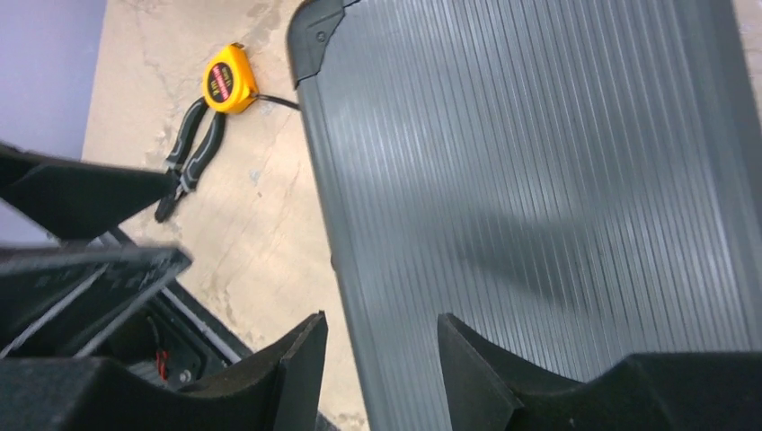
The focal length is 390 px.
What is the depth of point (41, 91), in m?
0.517
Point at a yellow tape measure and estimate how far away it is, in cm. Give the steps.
Location: (228, 87)
Edge pixels: (218, 54), (237, 112)
Apparent span = √((237 − 218)² + (112 − 54)²) = 61 px
Actual span ≈ 5.9 cm
Distance from the camera = focal length × actual span ÷ apparent span = 390 × 5.9 ÷ 61 = 37.7 cm
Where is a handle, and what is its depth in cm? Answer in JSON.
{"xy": [199, 161], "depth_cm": 43.1}
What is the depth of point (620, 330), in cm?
17.2
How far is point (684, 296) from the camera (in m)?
0.160
